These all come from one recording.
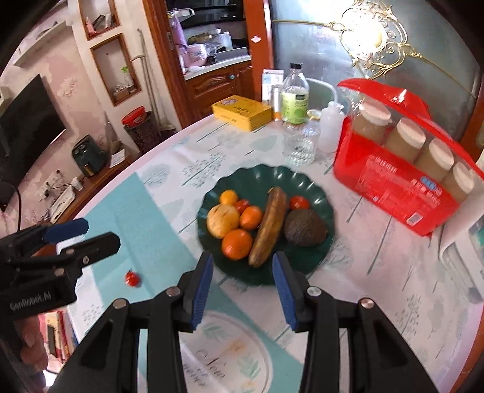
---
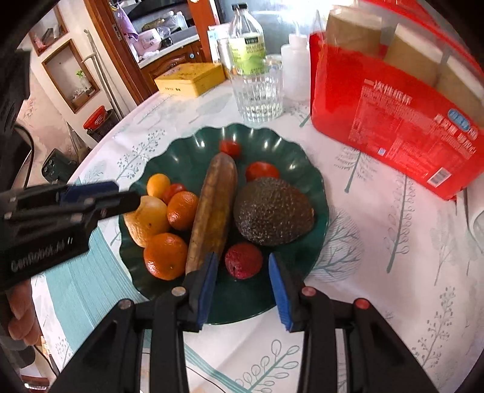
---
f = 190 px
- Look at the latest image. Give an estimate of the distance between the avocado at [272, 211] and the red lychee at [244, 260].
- 46 mm
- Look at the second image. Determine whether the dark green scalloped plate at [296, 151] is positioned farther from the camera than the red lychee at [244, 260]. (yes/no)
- yes
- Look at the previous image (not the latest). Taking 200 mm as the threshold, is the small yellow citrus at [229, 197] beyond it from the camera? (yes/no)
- yes
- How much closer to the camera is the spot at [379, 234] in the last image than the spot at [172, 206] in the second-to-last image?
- 211 mm
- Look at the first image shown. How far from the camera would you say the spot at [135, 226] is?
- 357 mm
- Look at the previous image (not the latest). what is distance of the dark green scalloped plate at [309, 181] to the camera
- 343 mm
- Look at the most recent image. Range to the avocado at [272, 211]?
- 139 mm
